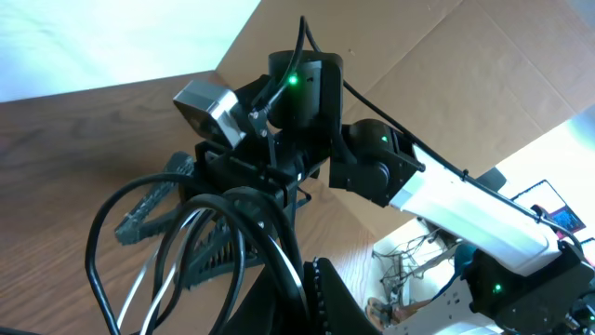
If I'm looking through this camera, how far away is the point at <567, 90>?
A: 28.6 inches
B: 48.4 inches

A

If I'm looking through this camera, how far away is the point at <531, 188>?
A: 19.3 inches
B: 41.7 inches
C: 90.2 inches
D: 8.9 inches

C

If I'm looking through this camera, how far away is the point at <526, 116>?
A: 63.5 inches
B: 30.5 inches

B

If I'm looking through this camera, how far away is the point at <165, 177>?
A: 15.1 inches
B: 9.3 inches
C: 5.7 inches

B

If I'm looking through this camera, how far away is the point at <296, 127>?
A: 2.6 inches
B: 11.2 inches
C: 5.4 inches

B

If I'm looking through this camera, how far away is the point at <80, 44>?
A: 2.4 inches
B: 10.0 inches
C: 20.6 inches
D: 4.9 inches

C

